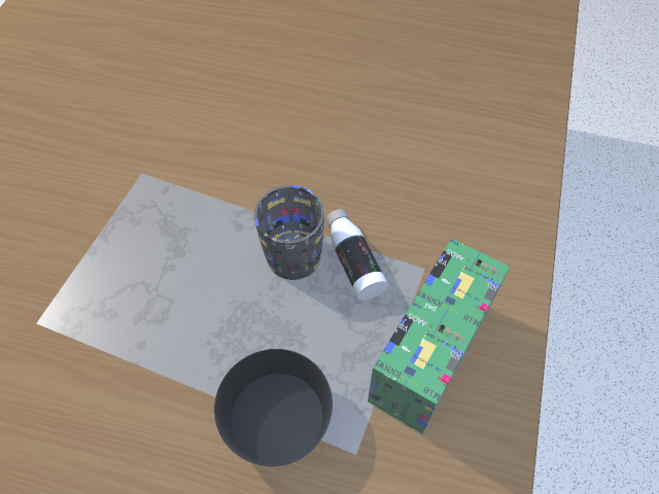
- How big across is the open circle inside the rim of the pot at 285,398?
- 5 inches
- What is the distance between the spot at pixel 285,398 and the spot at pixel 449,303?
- 9 inches
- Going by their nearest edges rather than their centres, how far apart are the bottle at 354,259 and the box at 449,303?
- 2 inches
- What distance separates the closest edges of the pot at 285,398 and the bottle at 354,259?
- 5 inches
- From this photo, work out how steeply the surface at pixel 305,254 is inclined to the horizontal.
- 87 deg
